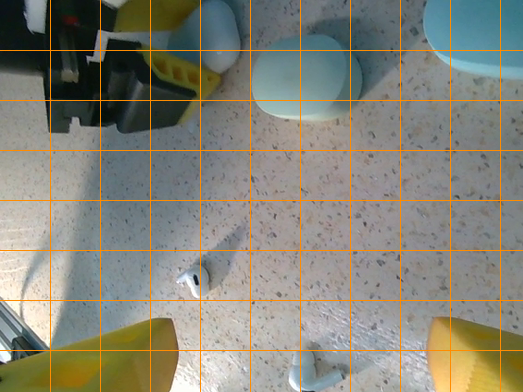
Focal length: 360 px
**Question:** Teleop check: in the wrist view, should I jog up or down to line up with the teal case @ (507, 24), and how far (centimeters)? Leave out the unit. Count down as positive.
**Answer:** -7.3

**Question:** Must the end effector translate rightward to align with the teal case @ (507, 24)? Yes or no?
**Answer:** Yes

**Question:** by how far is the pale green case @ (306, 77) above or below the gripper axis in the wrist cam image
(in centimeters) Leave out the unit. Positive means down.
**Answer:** -4.9

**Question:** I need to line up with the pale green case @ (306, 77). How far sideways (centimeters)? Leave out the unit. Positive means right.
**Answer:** 0.3

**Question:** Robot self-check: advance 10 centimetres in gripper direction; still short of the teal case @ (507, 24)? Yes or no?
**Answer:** No

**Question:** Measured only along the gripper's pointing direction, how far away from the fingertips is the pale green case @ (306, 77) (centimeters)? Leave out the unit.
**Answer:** 11.7

